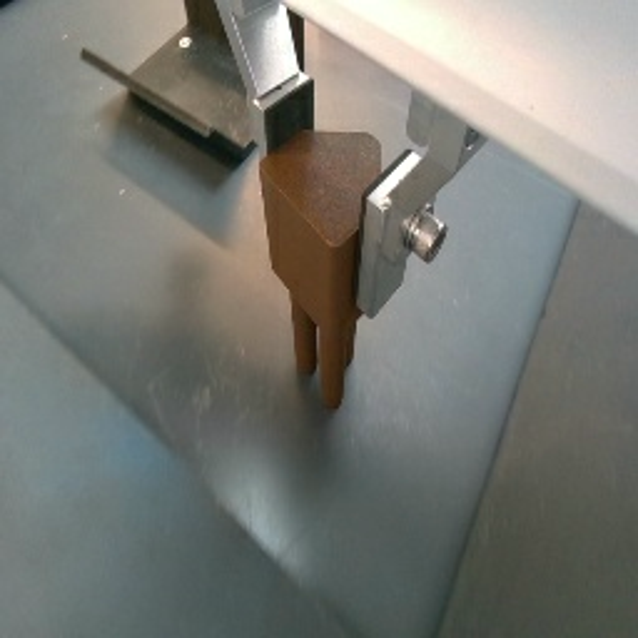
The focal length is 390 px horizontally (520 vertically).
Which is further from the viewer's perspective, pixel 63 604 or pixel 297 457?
pixel 297 457

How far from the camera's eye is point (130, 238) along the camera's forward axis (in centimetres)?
24.9

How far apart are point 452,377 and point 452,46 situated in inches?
6.44

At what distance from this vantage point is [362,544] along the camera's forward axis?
17.6 cm

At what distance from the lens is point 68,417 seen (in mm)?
170

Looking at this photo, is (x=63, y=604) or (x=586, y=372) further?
(x=586, y=372)

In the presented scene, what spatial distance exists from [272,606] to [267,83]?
14.0 cm

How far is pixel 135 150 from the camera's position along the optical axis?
0.927 ft

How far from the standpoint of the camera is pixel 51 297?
9.09 inches

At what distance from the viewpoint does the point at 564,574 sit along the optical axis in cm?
13.8

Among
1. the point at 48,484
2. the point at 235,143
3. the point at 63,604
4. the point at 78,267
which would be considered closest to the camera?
the point at 63,604

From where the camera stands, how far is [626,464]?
144mm

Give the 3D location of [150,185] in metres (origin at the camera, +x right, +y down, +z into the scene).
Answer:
(-0.111, -0.069, 0.268)

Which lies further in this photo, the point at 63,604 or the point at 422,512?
the point at 422,512

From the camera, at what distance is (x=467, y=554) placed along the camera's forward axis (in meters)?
0.165

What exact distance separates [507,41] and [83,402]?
0.192m

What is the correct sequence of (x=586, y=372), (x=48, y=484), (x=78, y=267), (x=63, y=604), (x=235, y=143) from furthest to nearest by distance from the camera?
(x=235, y=143), (x=78, y=267), (x=586, y=372), (x=48, y=484), (x=63, y=604)

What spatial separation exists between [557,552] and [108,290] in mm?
244

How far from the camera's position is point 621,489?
0.462 feet

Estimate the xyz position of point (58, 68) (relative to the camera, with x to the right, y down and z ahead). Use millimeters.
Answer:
(-213, -158, 324)

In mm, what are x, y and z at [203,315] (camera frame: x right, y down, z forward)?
(-63, -2, 225)

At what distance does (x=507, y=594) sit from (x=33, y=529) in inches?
6.71

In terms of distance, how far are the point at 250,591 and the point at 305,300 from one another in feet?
0.279
